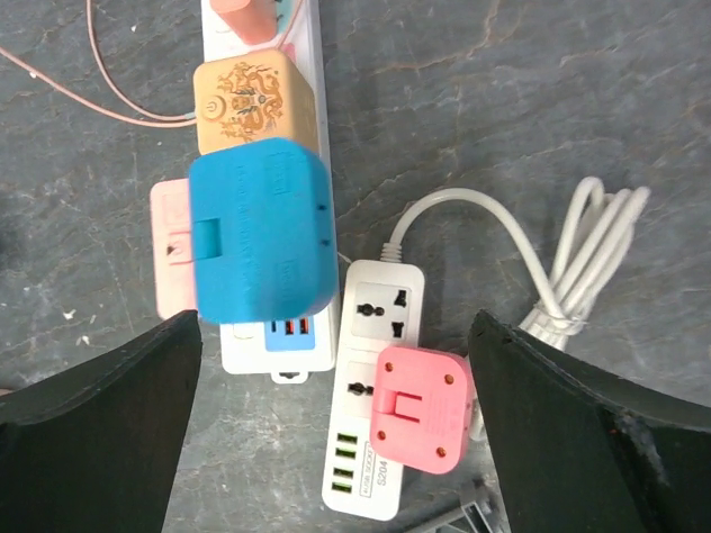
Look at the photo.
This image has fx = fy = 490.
Trimming the image from the top edge downward, which of the blue cube adapter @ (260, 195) or the yellow plug stays visible longer?
The blue cube adapter.

A box must be placed so both the blue cube adapter and the white power strip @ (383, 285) are to its left in the image. Which one should it sit just beside, the white power strip or the blue cube adapter?
The white power strip.

Would the left-right distance between the white power strip and the yellow plug start shrinking if the white power strip rolled toward the right of the picture?
No.

If a radar at the camera scanned the scene, which of the blue cube adapter or the yellow plug would give the longer echo delay?
The yellow plug.

Seen from the camera, to align the gripper with the yellow plug, should I move the gripper left or right?
Left.

When rendering a z-buffer whose values increase with distance from the camera, which has the smaller value, the white power strip or the blue cube adapter?
The blue cube adapter.

